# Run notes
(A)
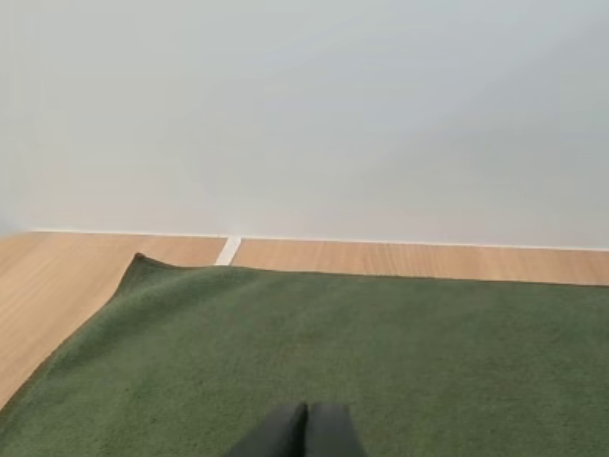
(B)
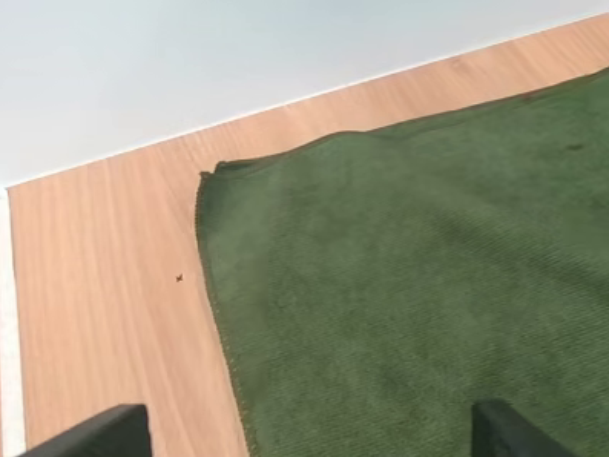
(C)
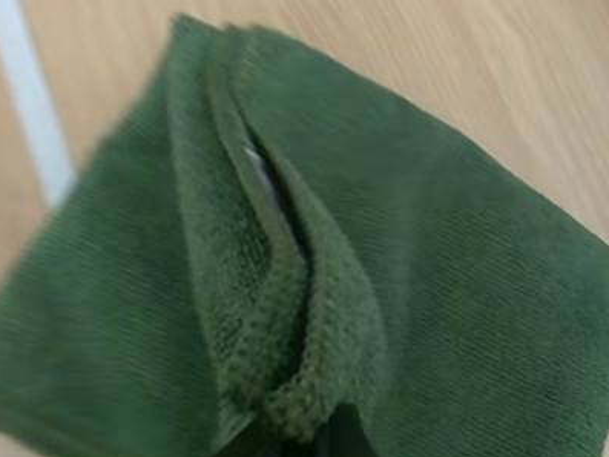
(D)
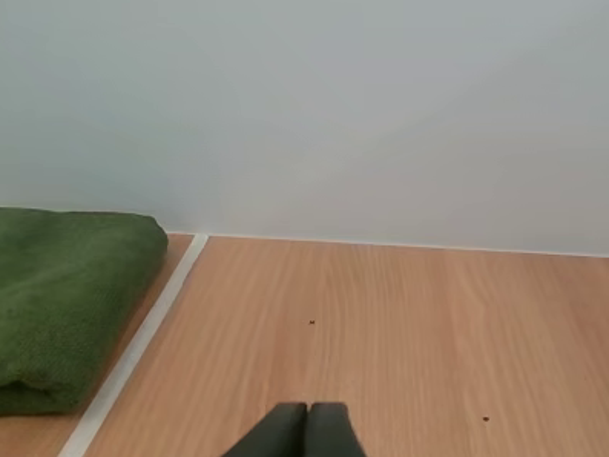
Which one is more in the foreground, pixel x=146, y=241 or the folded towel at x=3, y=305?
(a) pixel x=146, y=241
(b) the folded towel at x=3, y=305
b
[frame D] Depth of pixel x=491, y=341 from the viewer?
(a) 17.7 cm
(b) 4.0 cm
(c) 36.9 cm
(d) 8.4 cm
c
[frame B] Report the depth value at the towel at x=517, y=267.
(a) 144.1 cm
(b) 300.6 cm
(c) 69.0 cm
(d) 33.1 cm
d
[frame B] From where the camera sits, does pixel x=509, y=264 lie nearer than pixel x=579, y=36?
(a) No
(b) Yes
b
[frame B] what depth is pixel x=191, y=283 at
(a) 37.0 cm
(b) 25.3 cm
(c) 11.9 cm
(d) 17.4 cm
a
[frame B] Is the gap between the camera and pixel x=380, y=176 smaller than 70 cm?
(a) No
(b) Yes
b
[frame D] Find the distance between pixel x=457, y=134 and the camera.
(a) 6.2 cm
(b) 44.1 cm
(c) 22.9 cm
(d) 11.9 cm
b
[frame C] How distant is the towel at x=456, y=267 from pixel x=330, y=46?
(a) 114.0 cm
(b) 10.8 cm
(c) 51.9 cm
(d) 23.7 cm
b
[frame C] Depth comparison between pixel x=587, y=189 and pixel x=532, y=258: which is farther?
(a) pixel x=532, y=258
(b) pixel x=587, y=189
b
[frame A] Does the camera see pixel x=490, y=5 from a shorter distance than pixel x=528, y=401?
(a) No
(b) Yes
a
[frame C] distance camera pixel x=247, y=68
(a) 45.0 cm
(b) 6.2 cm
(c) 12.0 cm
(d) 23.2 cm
d
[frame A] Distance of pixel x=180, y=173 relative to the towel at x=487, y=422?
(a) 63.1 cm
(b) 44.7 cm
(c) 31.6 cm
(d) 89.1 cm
c
